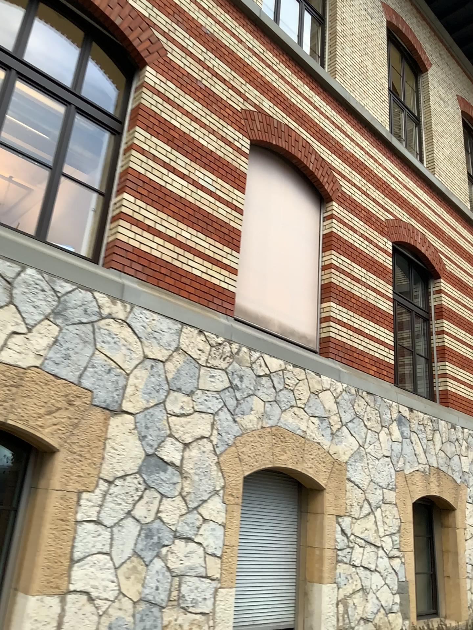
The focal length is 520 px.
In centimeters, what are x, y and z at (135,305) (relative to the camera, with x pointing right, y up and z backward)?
(-89, 3, -464)

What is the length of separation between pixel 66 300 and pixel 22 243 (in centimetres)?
55

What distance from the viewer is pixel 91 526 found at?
3932mm

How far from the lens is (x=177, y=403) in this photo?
4.73 metres

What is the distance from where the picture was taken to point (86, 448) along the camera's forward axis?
403 cm

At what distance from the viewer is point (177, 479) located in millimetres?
4555

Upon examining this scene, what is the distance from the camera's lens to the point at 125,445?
4.27 meters

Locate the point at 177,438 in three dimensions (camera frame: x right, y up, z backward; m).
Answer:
(-0.52, -1.15, -4.65)

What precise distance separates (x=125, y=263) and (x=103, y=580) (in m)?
2.68

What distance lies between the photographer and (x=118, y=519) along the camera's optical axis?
4.10 meters

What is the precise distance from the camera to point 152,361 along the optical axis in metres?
4.64

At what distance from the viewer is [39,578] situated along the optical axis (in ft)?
11.8

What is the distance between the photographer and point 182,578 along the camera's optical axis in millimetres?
4383

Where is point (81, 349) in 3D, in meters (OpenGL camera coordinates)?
(-1.23, -0.33, -4.18)
